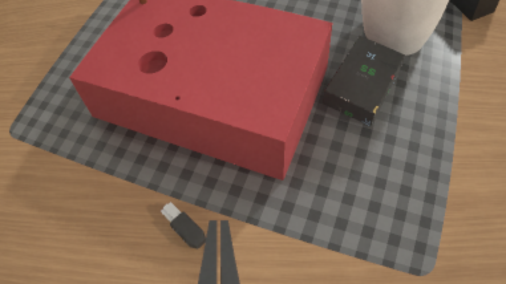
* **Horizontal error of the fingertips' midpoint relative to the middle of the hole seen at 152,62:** 23.1 centimetres
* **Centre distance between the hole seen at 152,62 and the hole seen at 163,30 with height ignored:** 4.0 centimetres
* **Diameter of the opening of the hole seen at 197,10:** 1.8 centimetres
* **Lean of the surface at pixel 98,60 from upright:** 90 degrees
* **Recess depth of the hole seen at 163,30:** 0.9 centimetres
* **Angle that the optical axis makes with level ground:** 58 degrees
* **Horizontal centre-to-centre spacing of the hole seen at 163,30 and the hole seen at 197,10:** 4.0 centimetres
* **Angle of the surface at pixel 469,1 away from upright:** 0 degrees
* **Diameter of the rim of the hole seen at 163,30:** 2.0 centimetres
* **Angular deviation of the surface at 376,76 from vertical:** 90 degrees
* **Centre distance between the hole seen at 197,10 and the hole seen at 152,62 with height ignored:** 7.4 centimetres
